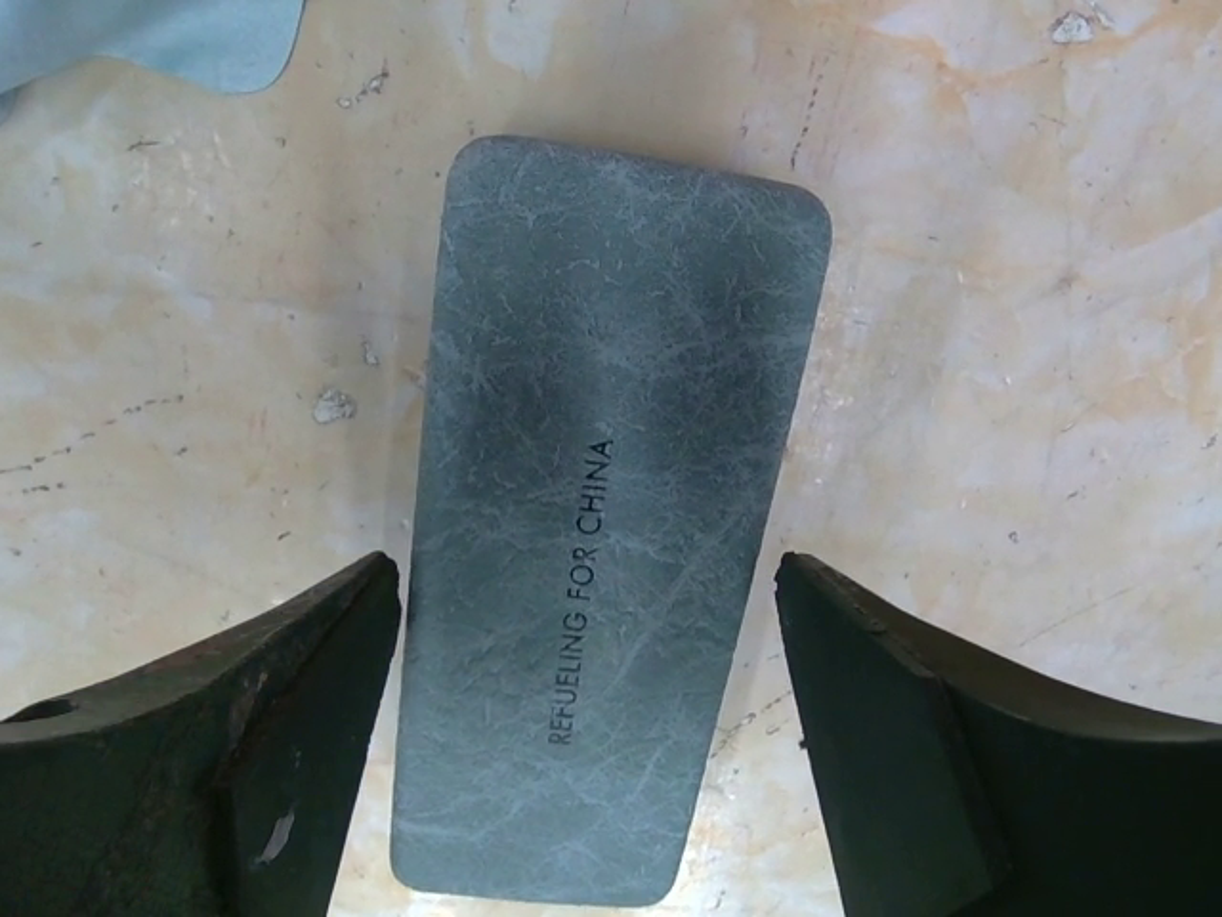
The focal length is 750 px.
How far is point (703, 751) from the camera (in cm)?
15.8
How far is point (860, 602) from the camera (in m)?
0.11
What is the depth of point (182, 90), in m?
0.14
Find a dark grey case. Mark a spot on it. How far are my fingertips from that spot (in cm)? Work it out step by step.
Where the fingertips would meet: at (592, 566), depth ≈ 14.9 cm
Dark grey case: at (625, 310), depth ≈ 12.6 cm
Forward = object depth - fingertip depth = 12.6 - 14.9 = -2.3 cm
Right of the fingertips ≈ 0.6 cm
Down from the fingertips ≈ -4.6 cm
Distance = sqrt(forward^2 + right^2 + down^2) = sqrt((-2.3)^2 + 0.6^2 + (-4.6)^2) = 5.2 cm
